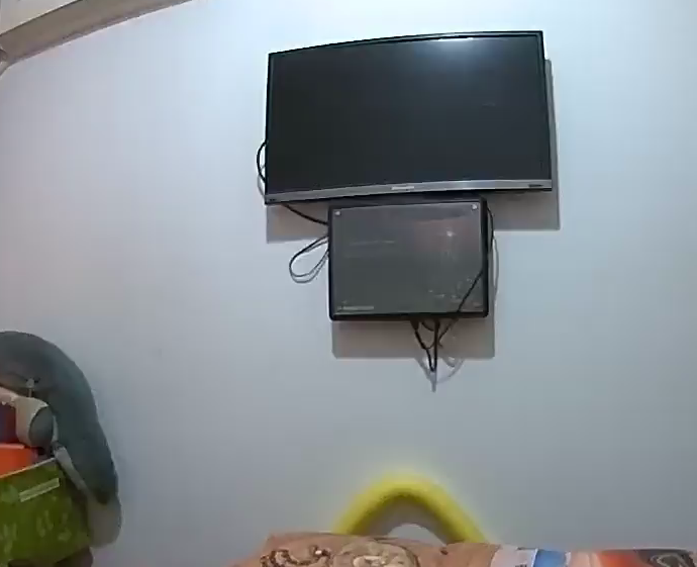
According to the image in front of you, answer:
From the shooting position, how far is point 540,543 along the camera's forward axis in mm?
1455

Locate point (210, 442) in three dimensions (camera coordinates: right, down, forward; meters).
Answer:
(-0.393, 0.430, 1.690)

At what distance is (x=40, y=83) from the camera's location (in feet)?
6.43

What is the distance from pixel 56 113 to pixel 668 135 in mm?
1869

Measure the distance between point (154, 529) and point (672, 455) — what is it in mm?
1495

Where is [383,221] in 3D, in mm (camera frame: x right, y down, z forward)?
(83, -153, 1539)

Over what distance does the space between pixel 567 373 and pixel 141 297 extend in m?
1.20

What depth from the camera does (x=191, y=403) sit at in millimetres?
1711

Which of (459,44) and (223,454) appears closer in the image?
(459,44)

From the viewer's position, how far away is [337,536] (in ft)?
2.86

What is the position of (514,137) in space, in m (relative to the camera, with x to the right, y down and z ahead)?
(0.395, -0.373, 1.490)

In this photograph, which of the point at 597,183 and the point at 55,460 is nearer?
the point at 597,183

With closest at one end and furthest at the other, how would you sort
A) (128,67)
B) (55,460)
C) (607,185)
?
(607,185) < (55,460) < (128,67)

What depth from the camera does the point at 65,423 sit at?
165.1 centimetres

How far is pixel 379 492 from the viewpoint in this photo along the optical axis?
153.0 centimetres

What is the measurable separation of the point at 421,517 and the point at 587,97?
118.9cm

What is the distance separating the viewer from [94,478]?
1.66m

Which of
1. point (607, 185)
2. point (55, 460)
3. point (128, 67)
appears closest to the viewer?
point (607, 185)

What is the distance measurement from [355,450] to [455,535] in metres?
0.34

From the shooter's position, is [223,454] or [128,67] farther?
[128,67]

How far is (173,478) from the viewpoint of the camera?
1709mm

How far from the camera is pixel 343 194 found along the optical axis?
157.6 cm

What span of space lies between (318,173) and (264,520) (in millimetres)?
943
